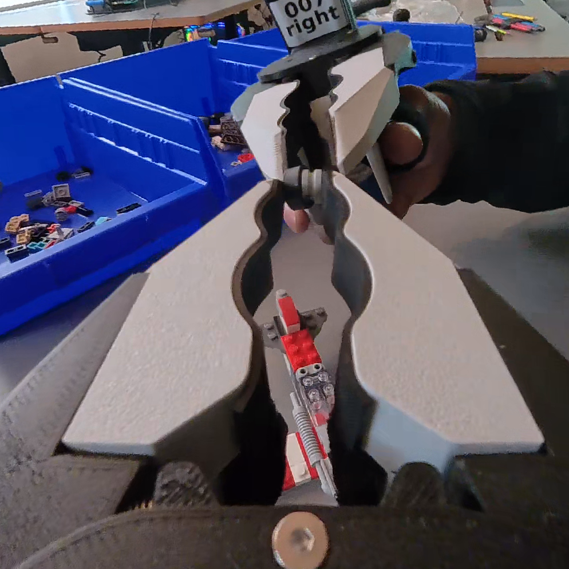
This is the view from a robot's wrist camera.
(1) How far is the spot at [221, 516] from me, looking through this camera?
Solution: It's roughly 5.7 centimeters from the lens.
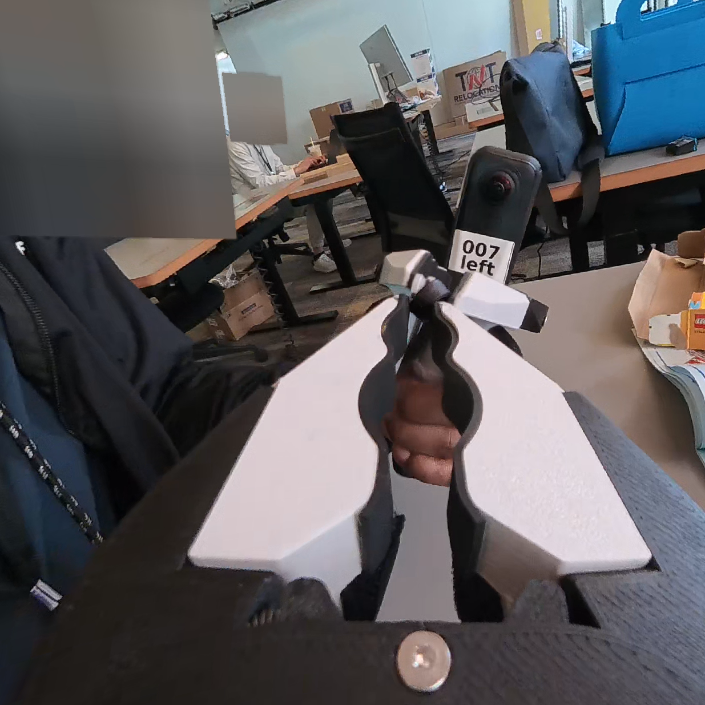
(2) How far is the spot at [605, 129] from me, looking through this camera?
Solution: It's roughly 100.0 centimeters from the lens.
